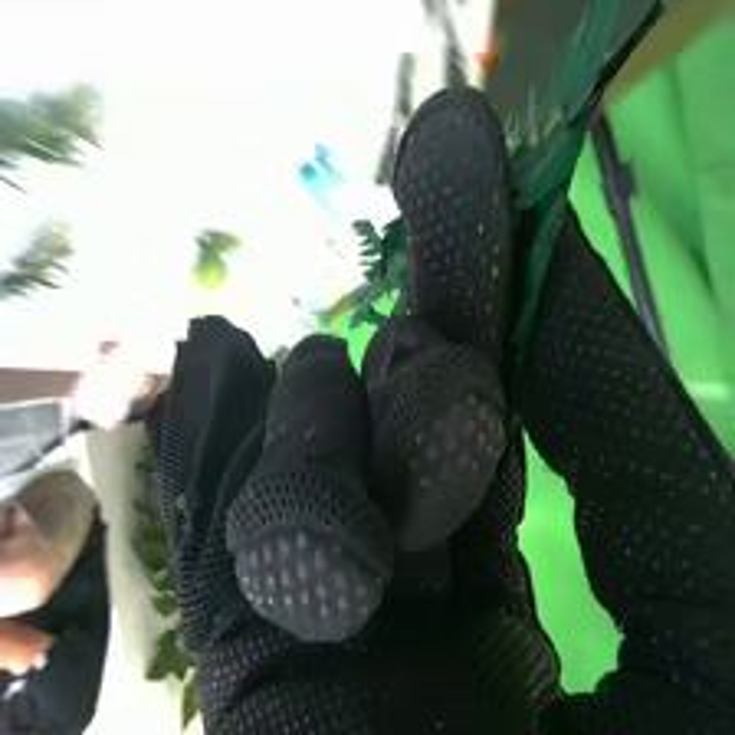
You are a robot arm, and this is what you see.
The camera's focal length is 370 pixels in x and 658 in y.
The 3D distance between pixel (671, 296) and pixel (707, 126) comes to 31 cm.
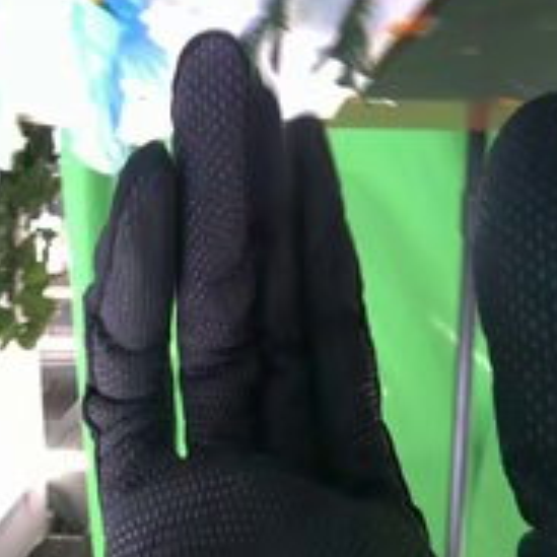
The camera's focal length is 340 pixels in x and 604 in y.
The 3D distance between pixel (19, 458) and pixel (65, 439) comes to 51 cm.
